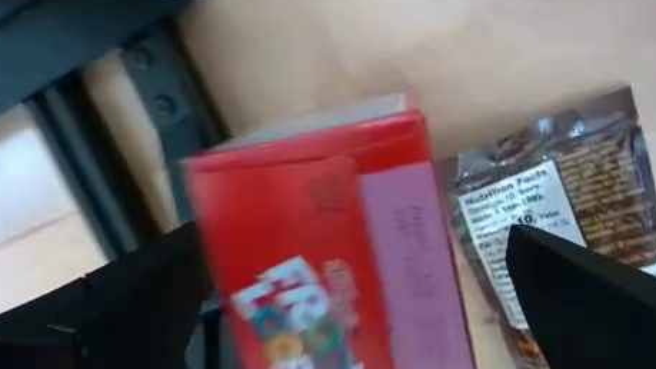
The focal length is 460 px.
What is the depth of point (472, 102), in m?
0.186
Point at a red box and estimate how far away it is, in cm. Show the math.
Location: (332, 256)
Edges: (221, 298), (449, 251)
Apparent span = sqrt((449 - 221)^2 + (298 - 251)^2) = 233 px
True span ≈ 4.2 cm
Depth = focal length * true span / apparent span = 460 * 4.2 / 233 = 8.3 cm
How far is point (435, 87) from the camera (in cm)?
18.8
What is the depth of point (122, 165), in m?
0.215
